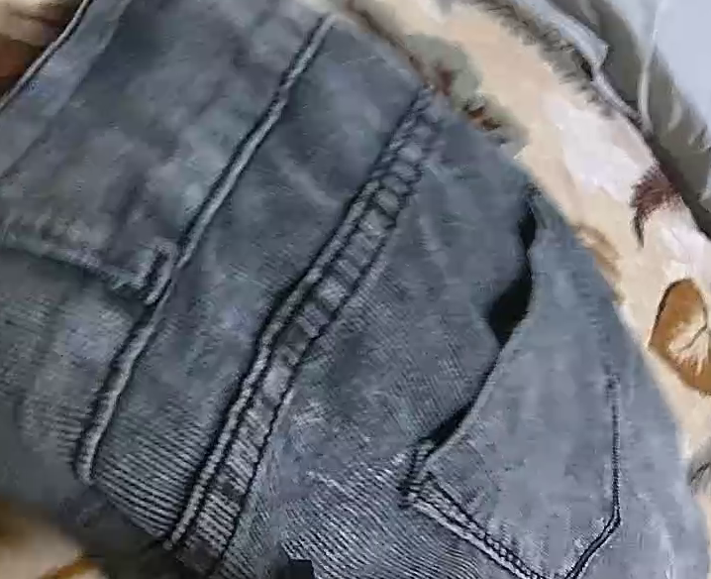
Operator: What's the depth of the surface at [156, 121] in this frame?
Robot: 13.5 centimeters
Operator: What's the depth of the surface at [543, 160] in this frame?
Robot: 36.2 centimeters
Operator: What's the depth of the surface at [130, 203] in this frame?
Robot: 12.2 centimeters
